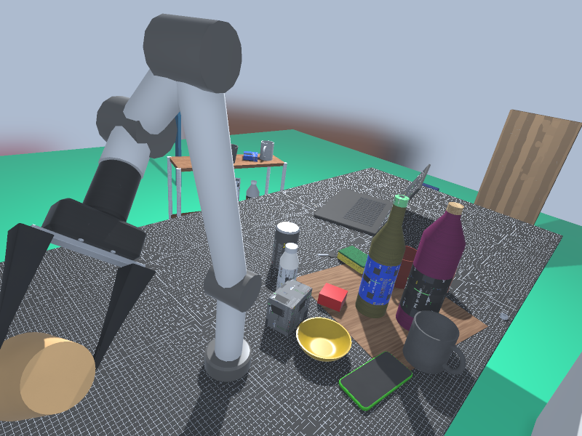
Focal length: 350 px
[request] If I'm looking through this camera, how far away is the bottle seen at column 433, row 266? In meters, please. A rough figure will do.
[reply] About 0.74m
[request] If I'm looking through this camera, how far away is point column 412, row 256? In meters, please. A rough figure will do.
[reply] About 1.01m
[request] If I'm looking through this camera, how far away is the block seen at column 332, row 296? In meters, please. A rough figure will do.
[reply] About 0.85m
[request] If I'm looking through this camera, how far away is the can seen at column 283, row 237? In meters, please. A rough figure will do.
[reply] About 0.93m
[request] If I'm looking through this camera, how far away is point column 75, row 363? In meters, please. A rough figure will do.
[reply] About 0.31m
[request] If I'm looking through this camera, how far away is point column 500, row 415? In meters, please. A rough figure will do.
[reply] About 1.72m
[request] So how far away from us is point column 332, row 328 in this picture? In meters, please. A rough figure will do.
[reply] About 0.77m
